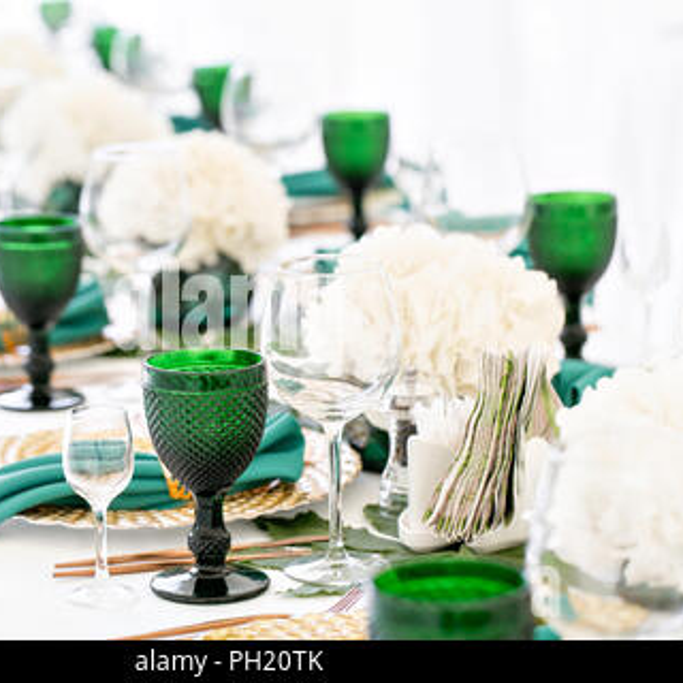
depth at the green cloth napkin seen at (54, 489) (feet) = 5.5
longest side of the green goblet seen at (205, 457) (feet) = 0.6
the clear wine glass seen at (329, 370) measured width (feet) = 0.3
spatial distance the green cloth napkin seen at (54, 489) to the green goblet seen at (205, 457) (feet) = 0.6
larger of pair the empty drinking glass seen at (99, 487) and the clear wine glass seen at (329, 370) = clear wine glass
